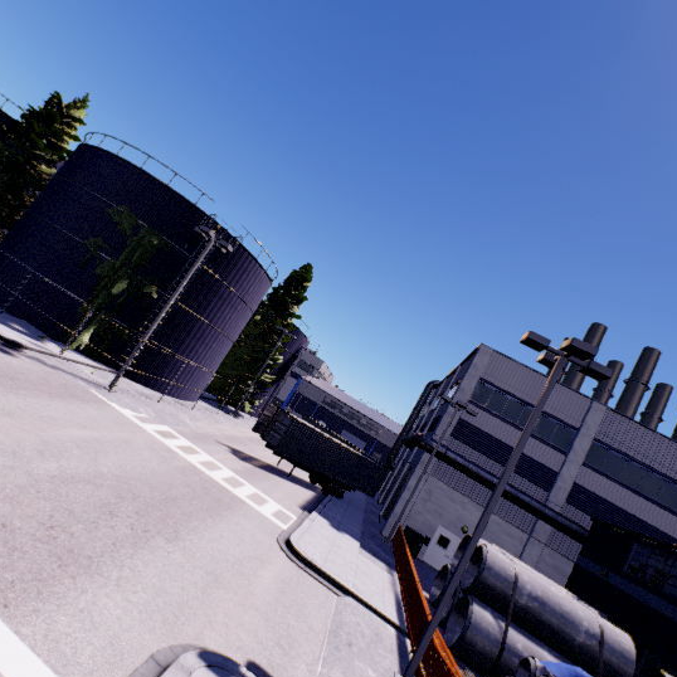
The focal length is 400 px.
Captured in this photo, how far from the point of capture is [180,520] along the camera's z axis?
12.0 metres

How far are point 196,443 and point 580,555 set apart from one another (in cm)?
2236

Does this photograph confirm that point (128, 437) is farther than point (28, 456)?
Yes

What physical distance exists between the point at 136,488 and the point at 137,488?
0.06 metres

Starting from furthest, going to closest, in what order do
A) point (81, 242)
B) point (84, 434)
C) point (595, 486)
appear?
point (595, 486) > point (81, 242) > point (84, 434)

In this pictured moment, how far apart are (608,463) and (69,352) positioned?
34599 millimetres

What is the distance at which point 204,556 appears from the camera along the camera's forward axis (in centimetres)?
1080

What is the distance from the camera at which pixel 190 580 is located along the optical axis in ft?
30.8

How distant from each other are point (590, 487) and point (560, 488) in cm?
195

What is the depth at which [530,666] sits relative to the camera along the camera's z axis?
12.5m

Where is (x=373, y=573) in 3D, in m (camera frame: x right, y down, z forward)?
(1.42, 10.07, 17.56)

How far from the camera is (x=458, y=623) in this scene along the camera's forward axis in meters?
15.9

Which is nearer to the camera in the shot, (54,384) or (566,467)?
(54,384)

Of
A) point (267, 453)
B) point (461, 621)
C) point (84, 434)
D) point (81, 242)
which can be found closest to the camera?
point (84, 434)

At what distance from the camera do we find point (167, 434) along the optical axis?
19.9 m

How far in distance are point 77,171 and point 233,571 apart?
27823 millimetres

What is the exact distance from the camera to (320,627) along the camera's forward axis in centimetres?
1103

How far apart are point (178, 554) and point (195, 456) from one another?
377 inches

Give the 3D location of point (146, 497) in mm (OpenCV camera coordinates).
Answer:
(-5859, 4828, 12002)

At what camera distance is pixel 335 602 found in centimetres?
1315

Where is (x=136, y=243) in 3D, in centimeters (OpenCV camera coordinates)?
(-1320, -618, 2542)

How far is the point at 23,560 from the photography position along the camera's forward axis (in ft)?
22.5

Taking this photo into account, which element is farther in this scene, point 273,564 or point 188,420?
point 188,420
